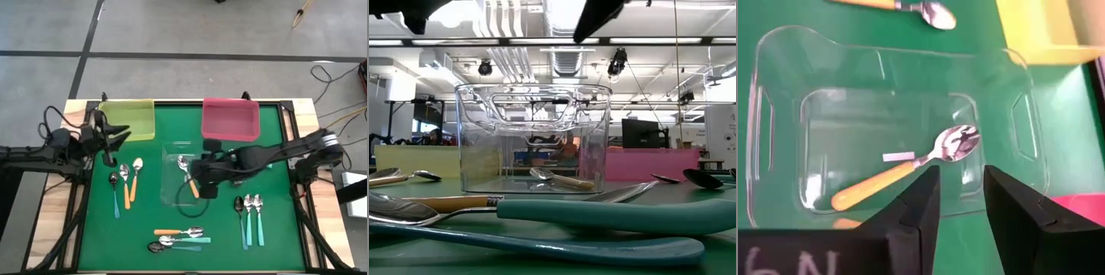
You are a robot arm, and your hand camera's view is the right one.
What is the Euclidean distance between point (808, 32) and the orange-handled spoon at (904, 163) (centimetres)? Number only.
20.0
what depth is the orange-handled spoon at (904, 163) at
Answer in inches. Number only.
12.0
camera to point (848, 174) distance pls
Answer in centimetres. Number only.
29.3
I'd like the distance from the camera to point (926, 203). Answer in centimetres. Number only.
7.0
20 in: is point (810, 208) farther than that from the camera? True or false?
false
